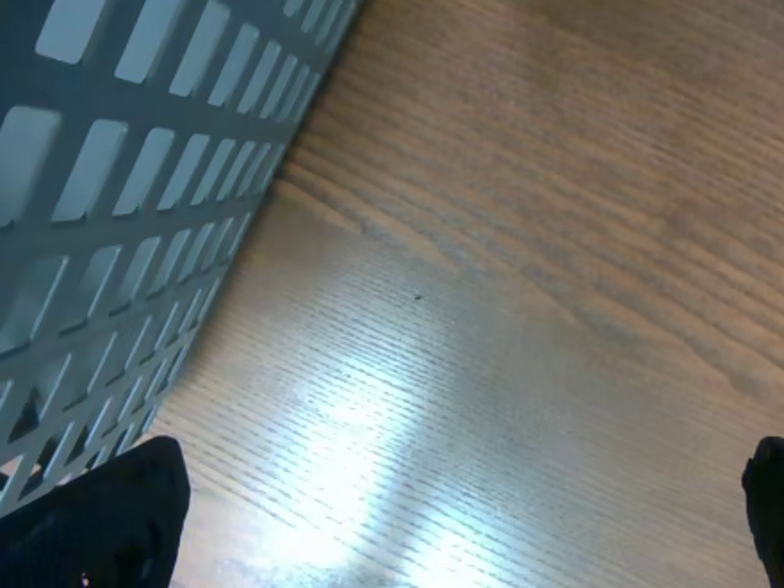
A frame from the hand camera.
In the gripper frame, the vertical correction needed to align with the grey basket at (82, 179) is 3.2 centimetres up.
The off-center distance of the grey basket at (82, 179) from the gripper centerline is 8.7 centimetres left.
The grey basket at (82, 179) lies ahead of the gripper tips, along the gripper axis, by 5.8 centimetres.
